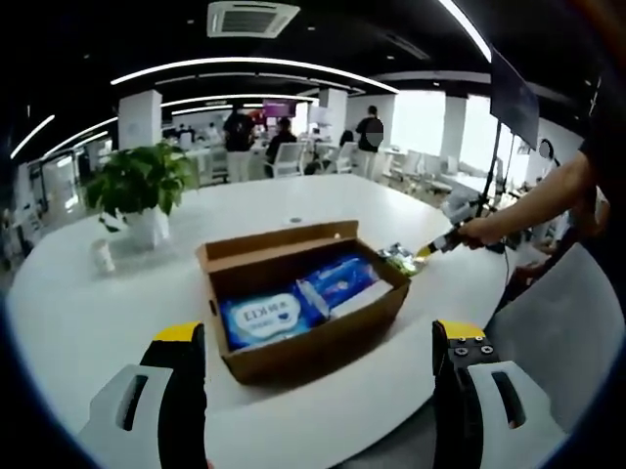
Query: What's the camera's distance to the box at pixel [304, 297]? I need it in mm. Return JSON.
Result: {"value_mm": 323}
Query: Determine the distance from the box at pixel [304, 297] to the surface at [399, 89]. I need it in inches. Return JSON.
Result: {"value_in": 258.3}
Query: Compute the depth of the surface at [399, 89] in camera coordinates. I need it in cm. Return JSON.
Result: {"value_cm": 465.8}
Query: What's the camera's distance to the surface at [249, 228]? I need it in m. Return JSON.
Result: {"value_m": 0.615}
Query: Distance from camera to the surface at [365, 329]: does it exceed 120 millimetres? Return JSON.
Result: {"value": true}
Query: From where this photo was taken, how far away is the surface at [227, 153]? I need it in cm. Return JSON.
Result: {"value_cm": 259.5}
